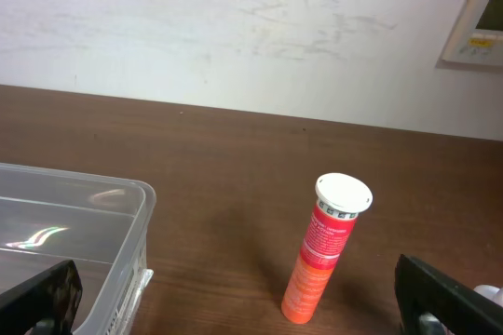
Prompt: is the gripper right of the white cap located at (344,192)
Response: no

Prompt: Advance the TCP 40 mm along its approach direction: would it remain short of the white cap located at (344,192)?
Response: yes

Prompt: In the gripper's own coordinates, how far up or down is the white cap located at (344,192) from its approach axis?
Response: down by 20 mm

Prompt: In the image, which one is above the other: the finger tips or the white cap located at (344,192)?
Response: the white cap located at (344,192)

